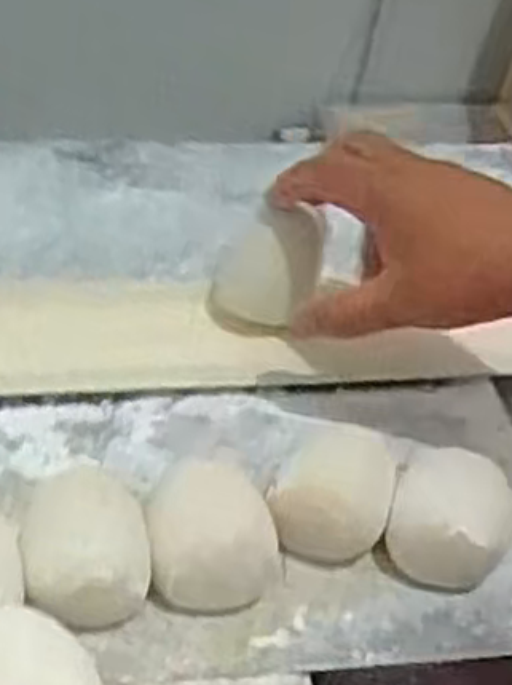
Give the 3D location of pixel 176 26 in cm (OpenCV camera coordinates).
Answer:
(-8.1, -31.2, 120.8)

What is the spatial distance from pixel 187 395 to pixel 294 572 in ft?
0.39

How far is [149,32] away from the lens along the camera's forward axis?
1.23m

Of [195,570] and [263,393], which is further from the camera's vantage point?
[263,393]

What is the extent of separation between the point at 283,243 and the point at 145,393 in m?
0.10

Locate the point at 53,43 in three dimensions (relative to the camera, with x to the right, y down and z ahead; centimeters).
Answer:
(-20.4, -29.5, 119.6)

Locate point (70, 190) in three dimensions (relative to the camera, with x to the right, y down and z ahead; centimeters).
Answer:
(-11.0, -8.9, 69.8)

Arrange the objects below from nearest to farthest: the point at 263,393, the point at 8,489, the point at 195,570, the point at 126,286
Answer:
the point at 195,570 → the point at 8,489 → the point at 263,393 → the point at 126,286

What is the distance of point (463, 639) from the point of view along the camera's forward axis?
48.1 centimetres

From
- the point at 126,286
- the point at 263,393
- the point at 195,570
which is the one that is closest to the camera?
the point at 195,570

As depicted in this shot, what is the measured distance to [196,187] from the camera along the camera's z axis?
708mm

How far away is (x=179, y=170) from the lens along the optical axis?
715 millimetres

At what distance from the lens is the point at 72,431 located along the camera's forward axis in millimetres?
542

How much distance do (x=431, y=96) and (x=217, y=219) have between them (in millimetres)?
996

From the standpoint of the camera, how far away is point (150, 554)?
457mm

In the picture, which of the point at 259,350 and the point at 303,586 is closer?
the point at 303,586

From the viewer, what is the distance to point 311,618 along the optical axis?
0.47m

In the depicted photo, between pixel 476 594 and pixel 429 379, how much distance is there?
0.446 ft

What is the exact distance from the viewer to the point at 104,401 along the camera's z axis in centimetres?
55.8

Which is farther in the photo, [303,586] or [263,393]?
[263,393]

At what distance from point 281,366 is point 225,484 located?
0.334 ft

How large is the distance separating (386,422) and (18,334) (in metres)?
0.19

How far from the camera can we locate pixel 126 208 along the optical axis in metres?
0.68
